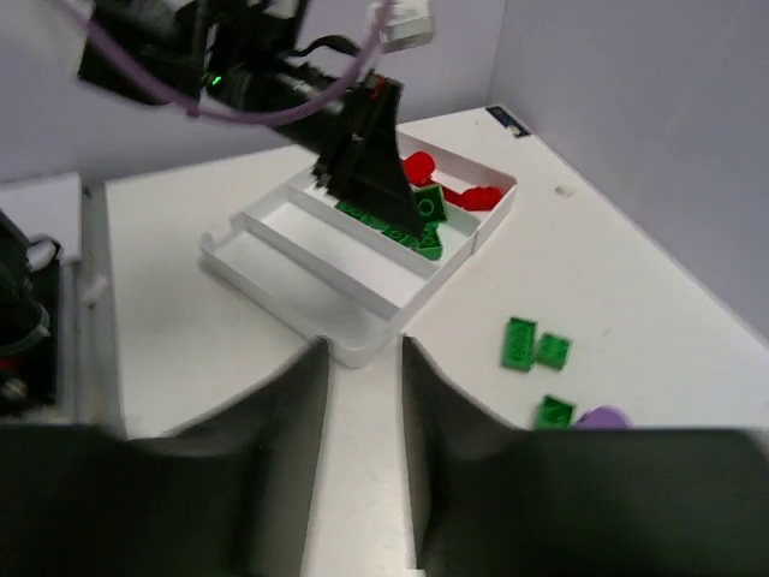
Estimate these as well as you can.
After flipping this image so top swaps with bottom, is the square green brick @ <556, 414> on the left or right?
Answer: Right
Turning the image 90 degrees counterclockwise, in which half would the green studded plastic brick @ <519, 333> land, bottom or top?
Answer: Top
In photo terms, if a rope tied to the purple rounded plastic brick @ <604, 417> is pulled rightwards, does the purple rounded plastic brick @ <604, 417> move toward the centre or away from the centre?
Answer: Away from the centre
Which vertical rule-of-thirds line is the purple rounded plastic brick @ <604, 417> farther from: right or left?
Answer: Left
